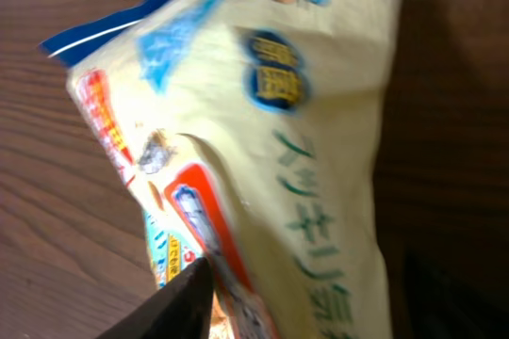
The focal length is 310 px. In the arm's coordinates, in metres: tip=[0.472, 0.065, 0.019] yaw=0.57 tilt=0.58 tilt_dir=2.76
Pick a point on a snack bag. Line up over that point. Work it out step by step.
Snack bag: pixel (227, 93)
Spot straight below the gripper: (298, 280)
Offset right in the picture: about -0.012 m
Offset up in the picture: about 0.054 m
Picture right, in the arm's axes = (cos(yaw), sin(yaw)) = (cos(0.57), sin(0.57)) = (0.842, 0.540)
Picture up, in the arm's axes = (-sin(yaw), cos(yaw)) = (-0.540, 0.842)
Move = offset right * picture right + offset up * picture up = -0.012 * (0.842, 0.540) + 0.054 * (-0.540, 0.842) = (-0.039, 0.039) m
Goal = tip + move = (0.472, 0.065) + (-0.039, 0.039) = (0.433, 0.104) m
Distance to move = sqrt((-0.039)^2 + 0.039^2) = 0.055 m
Lined up already (within 0.02 m)? 0.055 >= 0.02, so no
